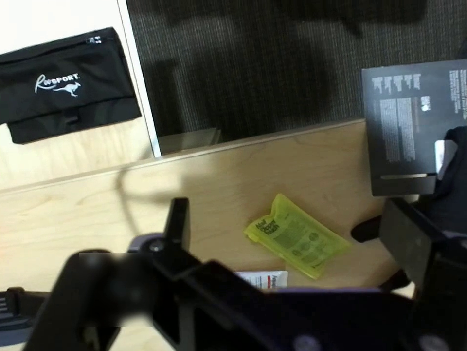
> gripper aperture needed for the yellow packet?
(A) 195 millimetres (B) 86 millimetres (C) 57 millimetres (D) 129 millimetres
C
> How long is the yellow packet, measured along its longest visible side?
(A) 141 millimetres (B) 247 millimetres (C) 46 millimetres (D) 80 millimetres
D
